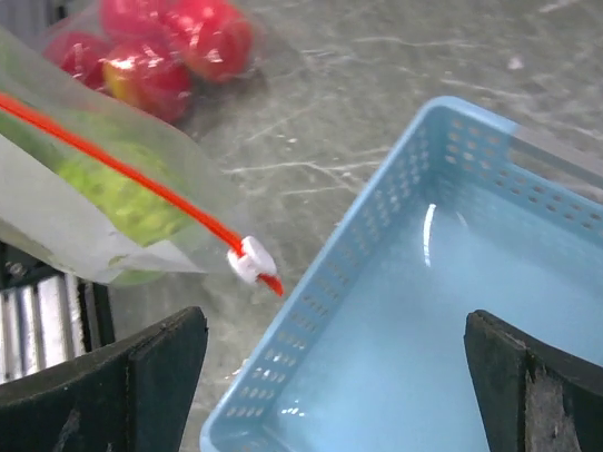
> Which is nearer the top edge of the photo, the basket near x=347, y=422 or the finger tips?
the finger tips
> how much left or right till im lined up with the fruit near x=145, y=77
left: 18.4 cm
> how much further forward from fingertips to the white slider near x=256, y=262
about 1.1 cm
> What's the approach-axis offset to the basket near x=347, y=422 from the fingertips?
about 3.8 cm
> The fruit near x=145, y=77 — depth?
about 39.0 cm
